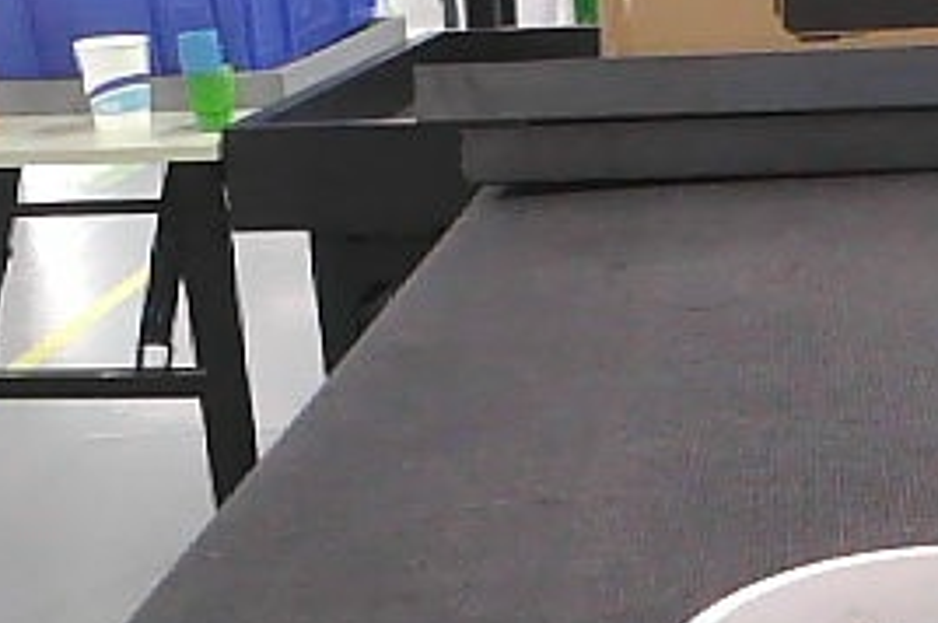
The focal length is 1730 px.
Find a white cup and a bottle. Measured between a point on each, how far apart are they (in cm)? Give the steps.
White cup: at (117, 64), depth ≈ 167.4 cm
Bottle: at (211, 85), depth ≈ 163.4 cm
Offset in the image plane ≈ 10.3 cm
Depth offset = 167.4 - 163.4 = 4.0 cm
Straight-line distance = sqrt(offset in the image plane^2 + depth offset^2) = sqrt(10.3^2 + 4.0^2) = 11.0 cm
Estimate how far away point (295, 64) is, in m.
1.799
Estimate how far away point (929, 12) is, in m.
1.092
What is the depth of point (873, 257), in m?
0.912
